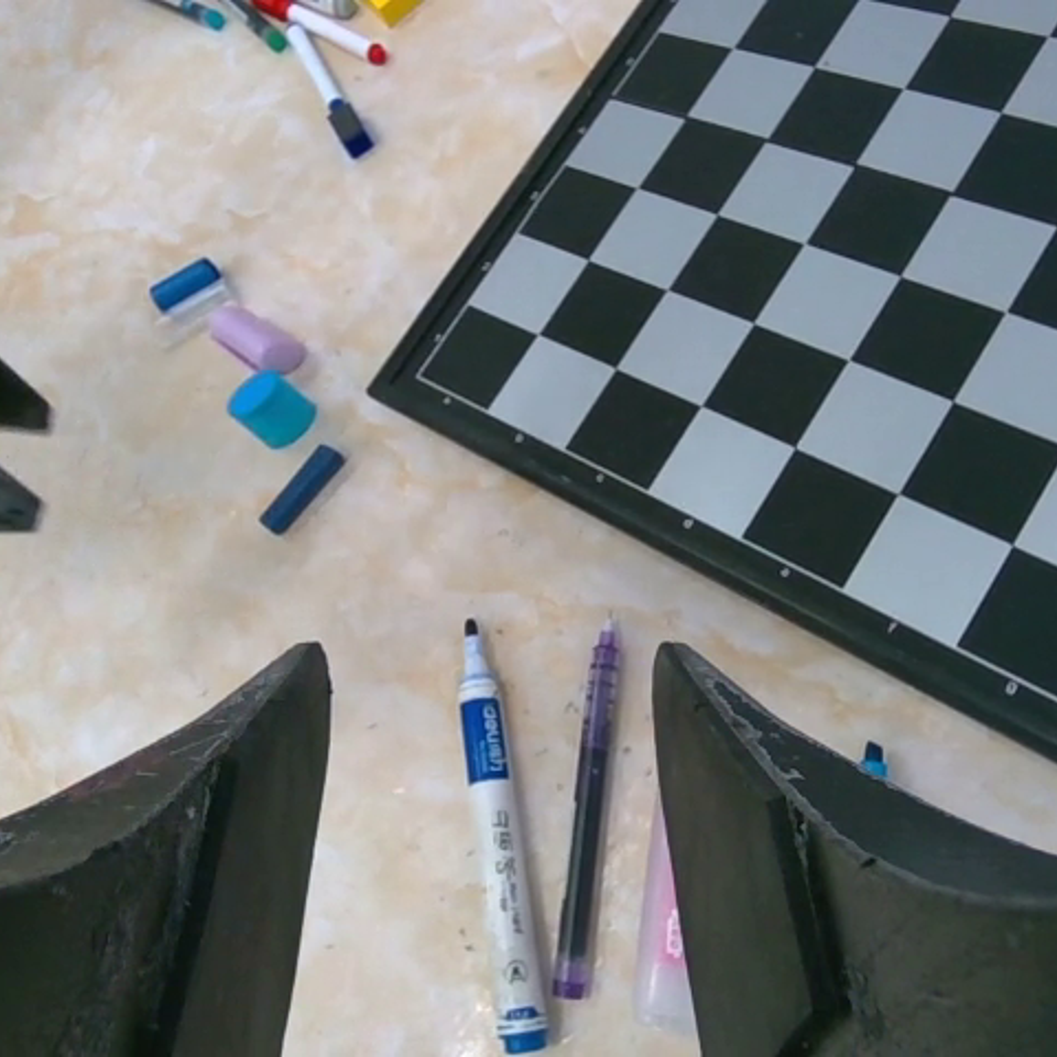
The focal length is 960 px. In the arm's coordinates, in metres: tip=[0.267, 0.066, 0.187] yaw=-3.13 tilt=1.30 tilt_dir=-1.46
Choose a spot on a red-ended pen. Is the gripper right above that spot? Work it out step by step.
Red-ended pen: pixel (377, 60)
Where the gripper would land: (657, 803)
Offset right in the image ~ -0.120 m
Offset up in the image ~ 0.362 m
Image right, in the arm's axes = (cos(yaw), sin(yaw)) = (cos(-3.13), sin(-3.13)) = (-1.000, -0.012)
Image up, in the arm's axes = (-sin(yaw), cos(yaw)) = (0.012, -1.000)
Move = offset right * image right + offset up * image up = -0.120 * (-1.000, -0.012) + 0.362 * (0.012, -1.000) = (0.124, -0.361) m
New position = tip + move = (0.267, 0.066) + (0.124, -0.361) = (0.391, -0.295) m
Length of the move = sqrt(0.124**2 + (-0.361)**2) = 0.382 m
Lined up (within 0.02 m)? 0.382 >= 0.02, so no
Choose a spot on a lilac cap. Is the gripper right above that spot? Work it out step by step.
Lilac cap: pixel (247, 335)
Where the gripper would land: (657, 803)
Offset right in the image ~ -0.164 m
Offset up in the image ~ 0.200 m
Image right, in the arm's axes = (cos(yaw), sin(yaw)) = (cos(-3.13), sin(-3.13)) = (-1.000, -0.012)
Image up, in the arm's axes = (-sin(yaw), cos(yaw)) = (0.012, -1.000)
Move = offset right * image right + offset up * image up = -0.164 * (-1.000, -0.012) + 0.200 * (0.012, -1.000) = (0.166, -0.198) m
New position = tip + move = (0.267, 0.066) + (0.166, -0.198) = (0.433, -0.132) m
Length of the move = sqrt(0.166**2 + (-0.198)**2) = 0.258 m
Lined up (within 0.02 m)? 0.258 >= 0.02, so no
